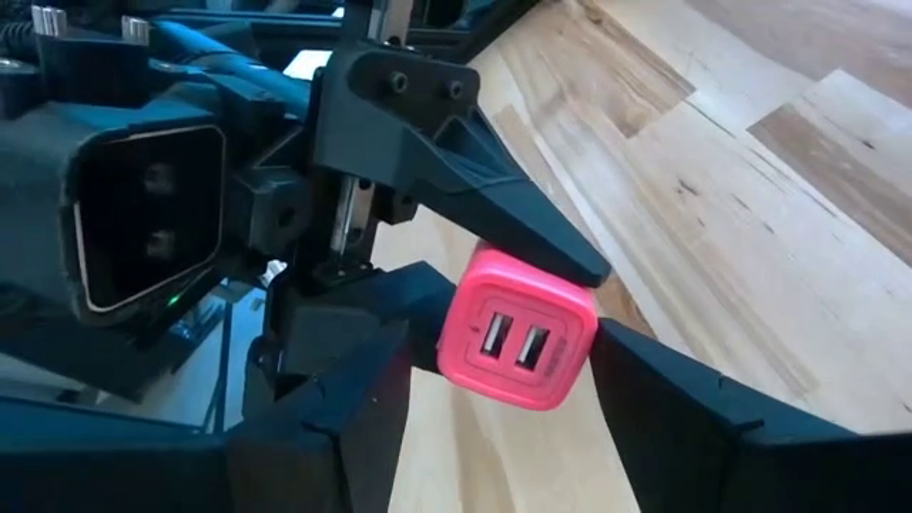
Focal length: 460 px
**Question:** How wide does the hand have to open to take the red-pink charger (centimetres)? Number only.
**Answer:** 3.2

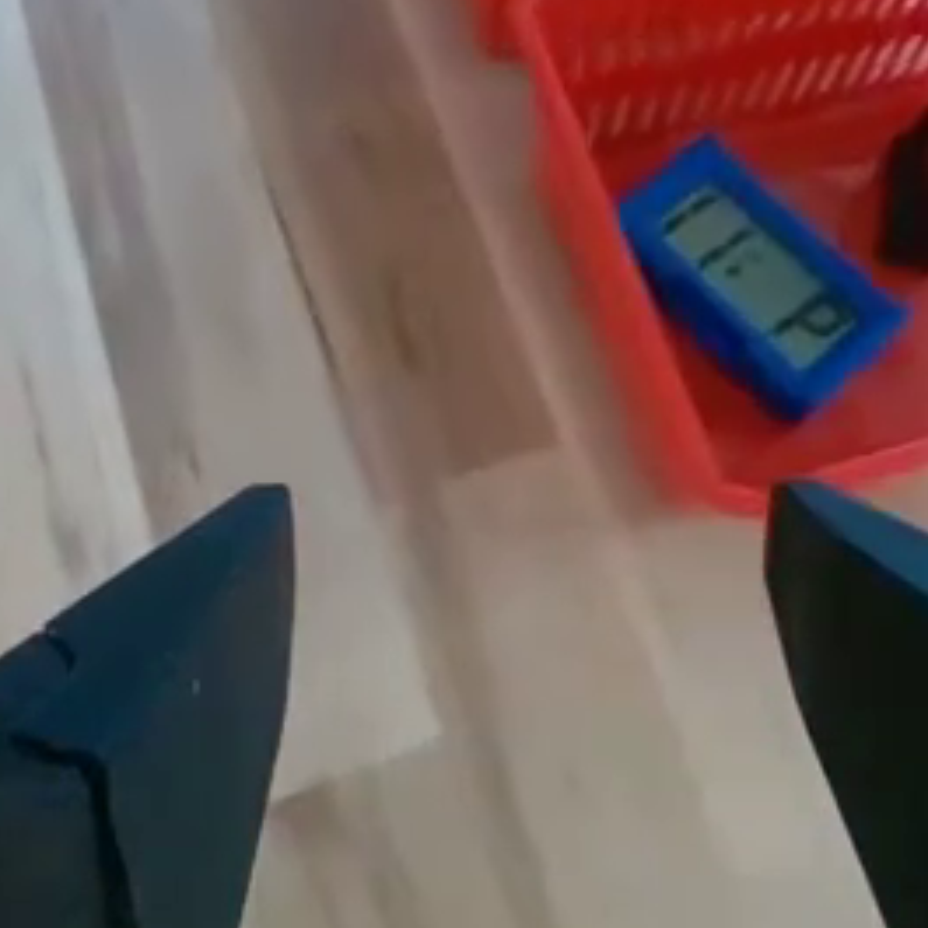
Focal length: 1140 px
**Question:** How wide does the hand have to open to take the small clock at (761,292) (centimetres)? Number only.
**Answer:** 3.6

